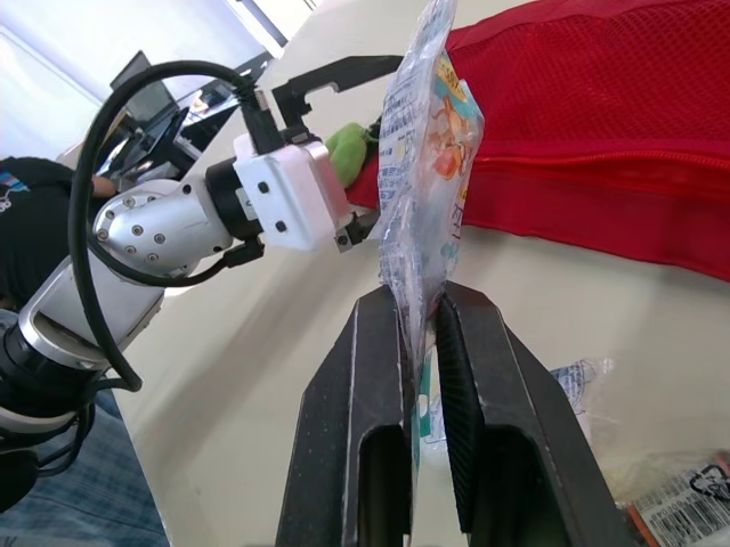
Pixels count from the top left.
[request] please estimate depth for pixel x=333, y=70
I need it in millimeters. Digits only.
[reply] 244
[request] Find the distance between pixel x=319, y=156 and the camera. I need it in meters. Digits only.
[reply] 0.203
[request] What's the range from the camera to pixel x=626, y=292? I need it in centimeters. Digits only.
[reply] 17.6
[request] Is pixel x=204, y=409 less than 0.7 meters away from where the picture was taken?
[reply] Yes
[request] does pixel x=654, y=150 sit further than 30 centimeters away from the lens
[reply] No
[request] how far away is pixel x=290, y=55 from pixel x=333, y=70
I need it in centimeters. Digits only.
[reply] 43.9
